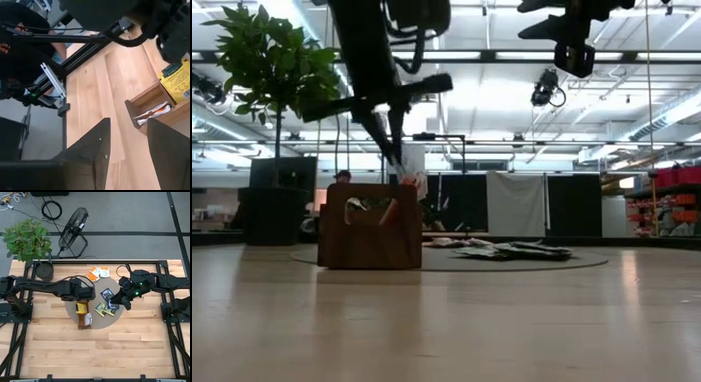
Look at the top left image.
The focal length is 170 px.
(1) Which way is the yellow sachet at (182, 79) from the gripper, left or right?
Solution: Right.
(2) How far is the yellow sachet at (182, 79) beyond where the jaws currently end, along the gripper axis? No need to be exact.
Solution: ~9 in.
